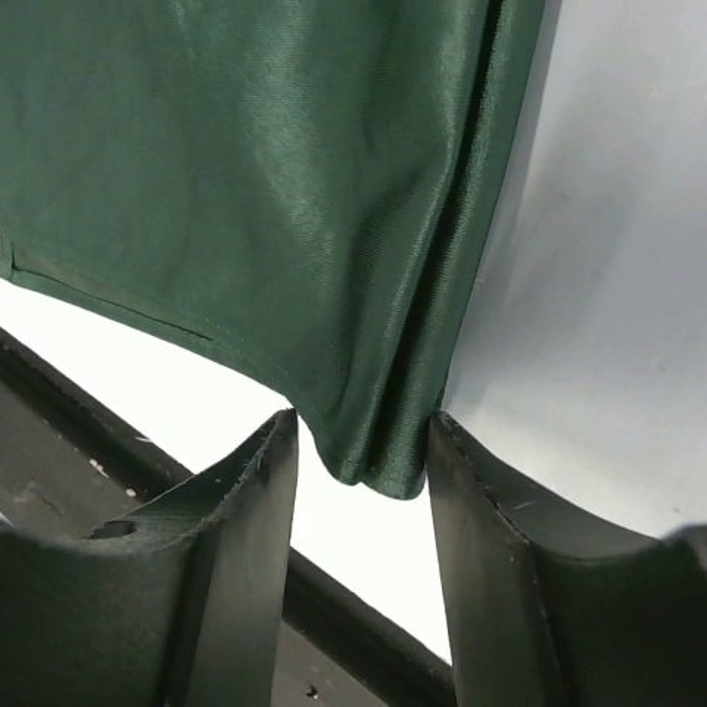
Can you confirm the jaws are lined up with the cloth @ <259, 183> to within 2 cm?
Nope

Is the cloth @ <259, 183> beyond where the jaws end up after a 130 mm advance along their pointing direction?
Nope

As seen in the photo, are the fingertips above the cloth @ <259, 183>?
Nope

